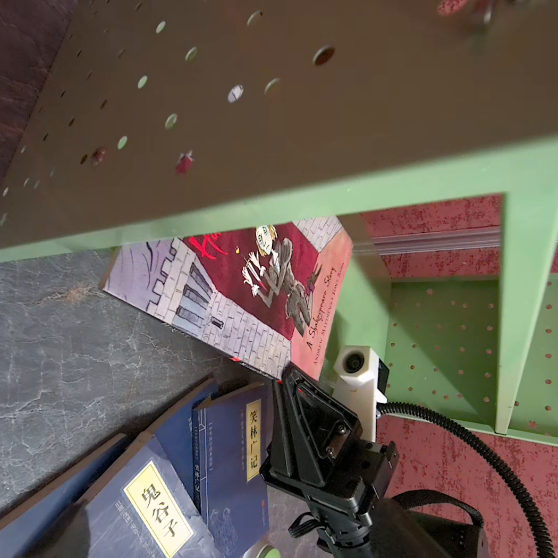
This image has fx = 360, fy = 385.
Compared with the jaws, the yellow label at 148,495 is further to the left in the image.
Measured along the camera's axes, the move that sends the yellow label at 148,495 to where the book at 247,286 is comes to 8 centimeters to the right, 16 centimeters up and 7 centimeters back.
